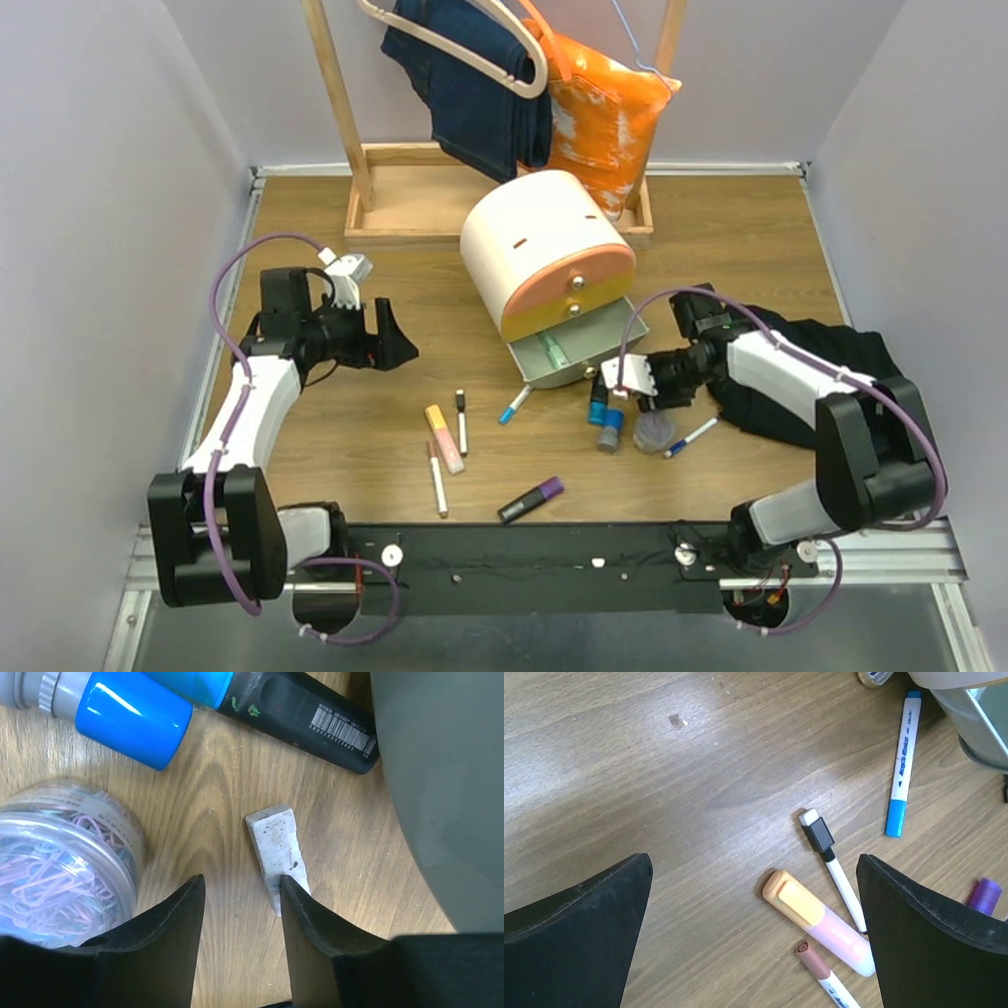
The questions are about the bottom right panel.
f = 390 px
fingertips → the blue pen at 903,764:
21.4cm
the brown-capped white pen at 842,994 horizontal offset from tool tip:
Right: 6.1cm
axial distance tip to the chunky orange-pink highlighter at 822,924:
3.5cm
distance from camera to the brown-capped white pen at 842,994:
29.3cm
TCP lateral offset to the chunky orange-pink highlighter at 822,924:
Right: 4.4cm
